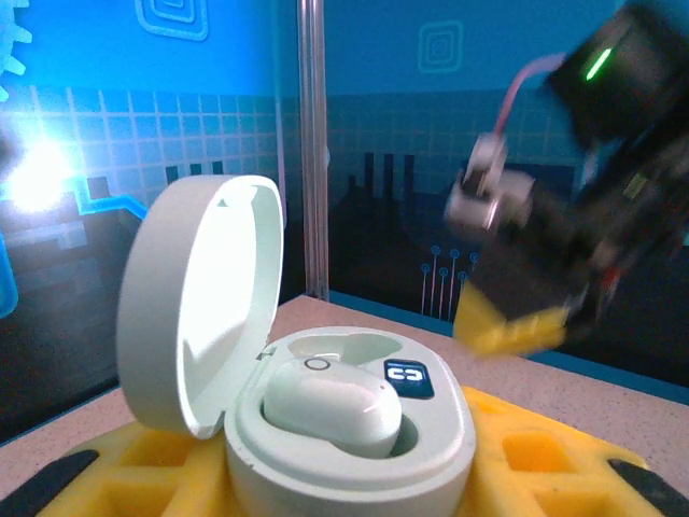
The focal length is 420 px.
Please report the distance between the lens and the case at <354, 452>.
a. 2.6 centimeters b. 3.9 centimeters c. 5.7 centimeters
c.

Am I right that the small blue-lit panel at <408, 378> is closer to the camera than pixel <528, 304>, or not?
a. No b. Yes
b.

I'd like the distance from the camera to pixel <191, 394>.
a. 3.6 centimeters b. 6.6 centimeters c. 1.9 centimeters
b.

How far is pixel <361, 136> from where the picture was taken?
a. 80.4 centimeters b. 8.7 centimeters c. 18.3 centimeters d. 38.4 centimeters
a.

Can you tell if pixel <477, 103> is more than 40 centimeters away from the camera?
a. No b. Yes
b.

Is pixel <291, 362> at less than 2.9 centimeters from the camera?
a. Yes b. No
b.

